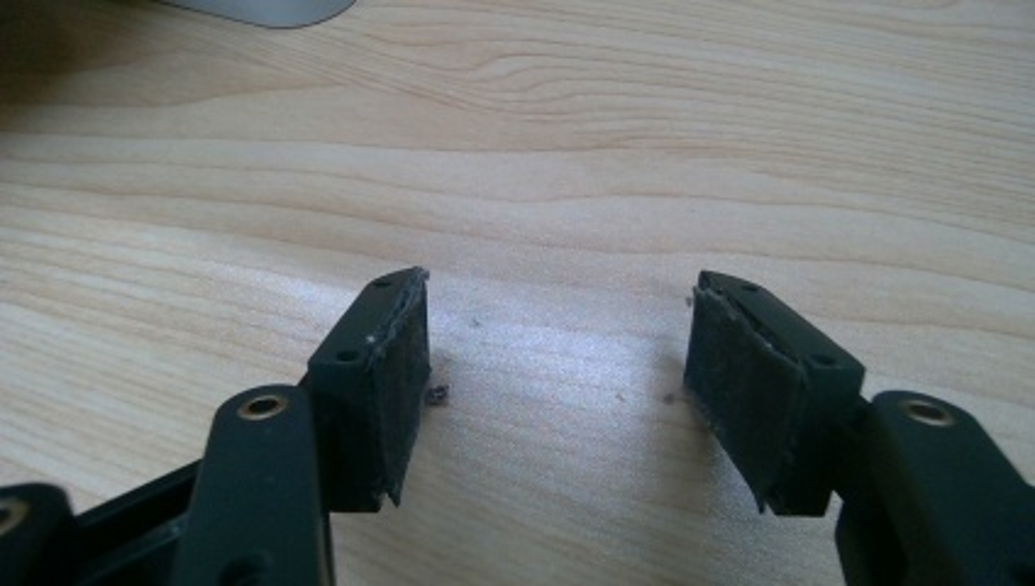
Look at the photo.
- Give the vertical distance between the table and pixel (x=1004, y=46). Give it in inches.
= 0.0
